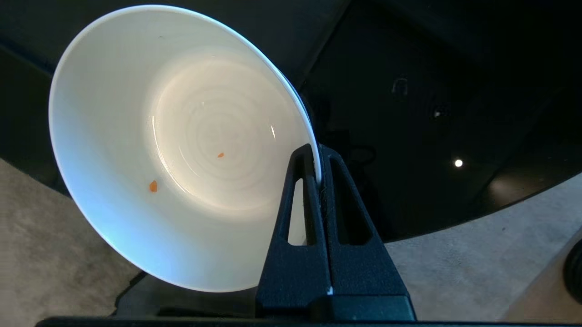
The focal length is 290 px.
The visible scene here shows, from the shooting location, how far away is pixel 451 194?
0.840 ft

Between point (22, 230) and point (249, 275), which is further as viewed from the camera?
point (22, 230)

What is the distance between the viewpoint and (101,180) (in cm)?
14.4

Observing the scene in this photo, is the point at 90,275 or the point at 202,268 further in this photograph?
the point at 90,275

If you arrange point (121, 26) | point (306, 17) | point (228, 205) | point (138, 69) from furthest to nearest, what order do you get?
point (306, 17)
point (228, 205)
point (138, 69)
point (121, 26)

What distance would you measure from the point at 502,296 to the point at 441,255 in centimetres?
18.7

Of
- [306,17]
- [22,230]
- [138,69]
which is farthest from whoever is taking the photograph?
[22,230]

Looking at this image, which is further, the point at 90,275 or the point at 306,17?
the point at 90,275

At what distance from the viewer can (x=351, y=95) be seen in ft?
0.826

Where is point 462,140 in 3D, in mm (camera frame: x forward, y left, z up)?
(248, -146, 21)

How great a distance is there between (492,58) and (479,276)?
68.0cm

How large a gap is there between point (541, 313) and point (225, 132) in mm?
955

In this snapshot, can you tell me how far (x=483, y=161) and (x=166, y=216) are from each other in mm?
251

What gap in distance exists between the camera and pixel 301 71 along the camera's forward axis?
0.249m

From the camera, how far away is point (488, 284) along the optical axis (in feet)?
2.374

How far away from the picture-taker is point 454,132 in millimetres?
248

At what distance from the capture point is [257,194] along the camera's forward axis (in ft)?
0.546

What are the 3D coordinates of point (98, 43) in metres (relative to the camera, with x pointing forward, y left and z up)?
(0.114, 0.077, 0.048)

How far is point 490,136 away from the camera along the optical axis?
0.245 m

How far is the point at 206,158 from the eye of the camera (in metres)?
0.167

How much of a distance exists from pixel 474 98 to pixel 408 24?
0.271ft

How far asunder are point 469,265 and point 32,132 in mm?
864

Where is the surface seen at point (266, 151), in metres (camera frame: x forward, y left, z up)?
(0.158, 0.014, 0.007)
